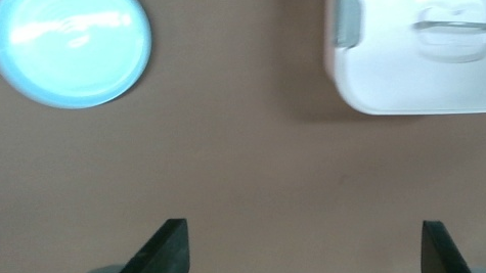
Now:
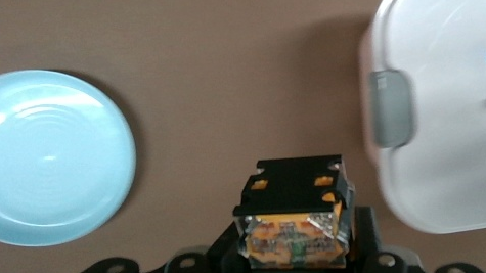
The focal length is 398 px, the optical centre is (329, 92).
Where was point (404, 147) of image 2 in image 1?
[354, 48]
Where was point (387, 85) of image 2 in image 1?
[346, 3]
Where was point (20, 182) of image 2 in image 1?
[57, 56]
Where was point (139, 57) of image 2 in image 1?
out of view
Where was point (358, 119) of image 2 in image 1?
[322, 42]
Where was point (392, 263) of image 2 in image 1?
on the gripper
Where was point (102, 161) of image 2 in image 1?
[123, 47]
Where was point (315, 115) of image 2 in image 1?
[290, 34]
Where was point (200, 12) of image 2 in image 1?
out of view
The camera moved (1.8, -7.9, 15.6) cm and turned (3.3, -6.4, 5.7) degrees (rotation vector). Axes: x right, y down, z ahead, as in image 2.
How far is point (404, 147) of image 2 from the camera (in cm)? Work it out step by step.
In image 1: (354, 48)
Lens distortion: small
Without the rotation = (354, 48) rotated by (-3.3, 6.4, -5.7) degrees = (395, 66)
Disparity in y = 66 - 147 = -81 px
Pixels from centre = 66 - 92 = -26 px
Depth = (focal length * move down - pixels from centre * move ahead) / disparity = (398 * (-7.9) - (-26) * 15.6) / (-81) = (-3144.2 - (-405.6)) / (-81) = -2738.6 / (-81) = 33.8 cm
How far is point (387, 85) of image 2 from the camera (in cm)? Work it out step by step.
In image 1: (346, 3)
Lens distortion: small
Without the rotation = (346, 3) rotated by (-3.3, 6.4, -5.7) degrees = (383, 23)
Disparity in y = 23 - 85 = -62 px
Pixels from centre = 23 - 92 = -69 px
Depth = (focal length * move down - pixels from centre * move ahead) / disparity = (398 * (-7.9) - (-69) * 15.6) / (-62) = (-3144.2 - (-1076.4)) / (-62) = -2067.8 / (-62) = 33.4 cm
